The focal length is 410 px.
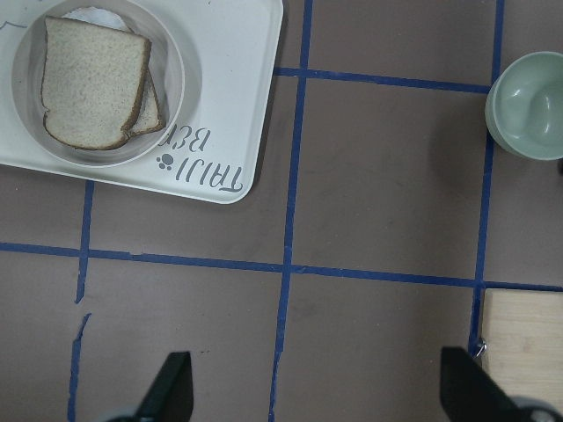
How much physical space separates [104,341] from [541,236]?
1.796 feet

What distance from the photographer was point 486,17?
1.630 feet

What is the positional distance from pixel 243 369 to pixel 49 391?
233mm

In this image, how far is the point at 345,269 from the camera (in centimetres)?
49.9

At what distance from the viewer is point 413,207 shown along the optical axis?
1.637 feet

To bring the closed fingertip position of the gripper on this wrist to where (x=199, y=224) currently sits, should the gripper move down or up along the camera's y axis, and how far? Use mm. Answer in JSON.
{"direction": "up", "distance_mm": 41}

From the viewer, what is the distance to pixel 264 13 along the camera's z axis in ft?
1.61

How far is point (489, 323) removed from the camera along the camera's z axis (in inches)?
19.25

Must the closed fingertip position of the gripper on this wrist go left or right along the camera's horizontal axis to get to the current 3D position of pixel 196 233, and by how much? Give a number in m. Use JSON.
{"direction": "left", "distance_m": 0.117}

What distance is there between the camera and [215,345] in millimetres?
497

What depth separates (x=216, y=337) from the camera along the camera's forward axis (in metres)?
0.50

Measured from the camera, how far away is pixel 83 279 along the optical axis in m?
0.49

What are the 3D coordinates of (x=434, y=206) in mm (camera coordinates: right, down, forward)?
(184, -6, 499)

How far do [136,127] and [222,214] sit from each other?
13.9cm

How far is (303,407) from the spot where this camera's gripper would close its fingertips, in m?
0.39

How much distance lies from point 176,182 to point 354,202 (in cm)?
21.7

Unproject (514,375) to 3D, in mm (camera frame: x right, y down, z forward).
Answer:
(277, 198, 488)

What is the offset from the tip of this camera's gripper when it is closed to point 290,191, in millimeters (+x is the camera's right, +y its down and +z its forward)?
(-3, -82, 336)

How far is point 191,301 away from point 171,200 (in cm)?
12.5

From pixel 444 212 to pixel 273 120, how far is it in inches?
9.32

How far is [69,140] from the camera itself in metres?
0.46

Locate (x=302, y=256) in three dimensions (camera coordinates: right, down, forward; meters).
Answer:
(0.023, 0.055, 0.498)
